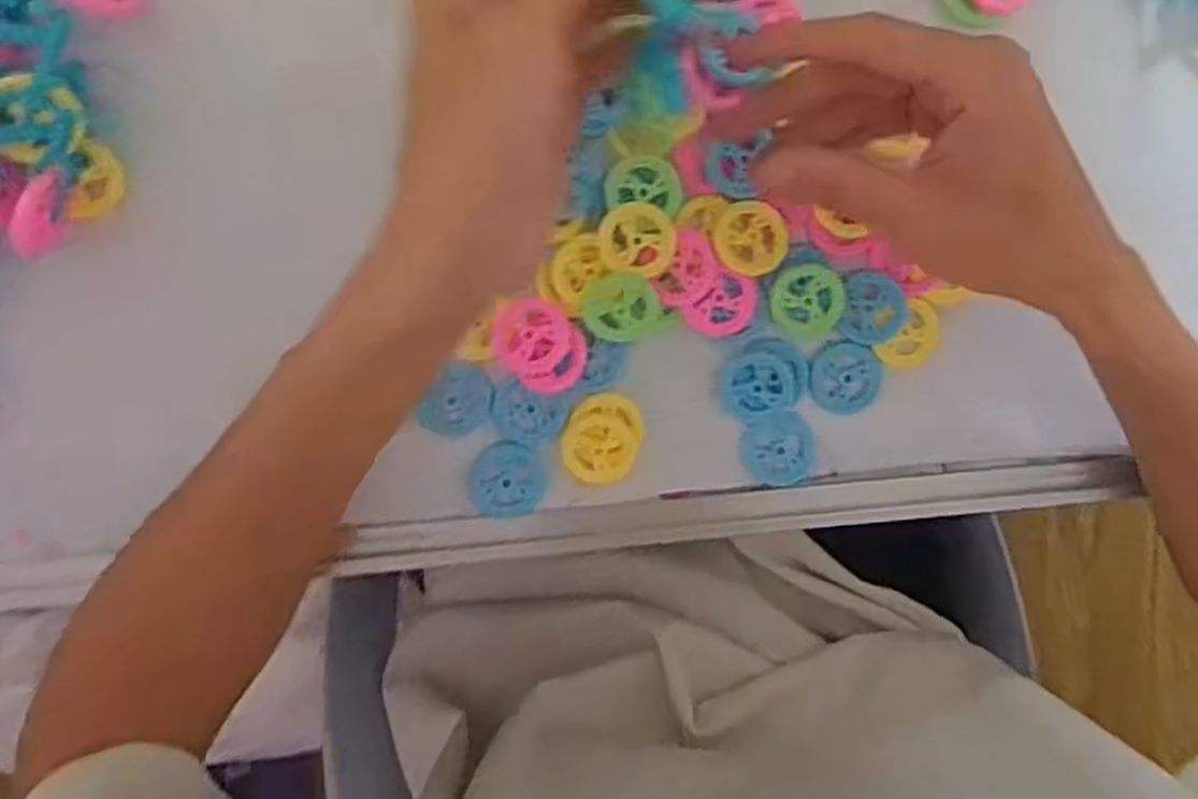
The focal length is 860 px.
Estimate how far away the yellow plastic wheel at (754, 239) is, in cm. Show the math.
Edge pixels: (711, 238), (789, 238)
True span ≈ 3.1 cm
Span in pixels = 789 - 711 = 78 px
Depth = focal length × true span / span in pixels = 860 × 3.1 / 78 = 34.2 cm
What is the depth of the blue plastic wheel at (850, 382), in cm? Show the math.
Edge pixels: (808, 377), (883, 377)
True span ≈ 3.1 cm
Span in pixels = 883 - 808 = 75 px
Depth = focal length × true span / span in pixels = 860 × 3.1 / 75 = 35.5 cm
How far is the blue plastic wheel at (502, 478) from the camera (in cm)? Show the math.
Edge pixels: (466, 478), (548, 478)
True span ≈ 3.3 cm
Span in pixels = 548 - 466 = 82 px
Depth = focal length × true span / span in pixels = 860 × 3.3 / 82 = 34.6 cm
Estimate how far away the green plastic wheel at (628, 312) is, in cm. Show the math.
Edge pixels: (581, 310), (665, 310)
True span ≈ 3.3 cm
Span in pixels = 665 - 581 = 84 px
Depth = focal length × true span / span in pixels = 860 × 3.3 / 84 = 33.8 cm
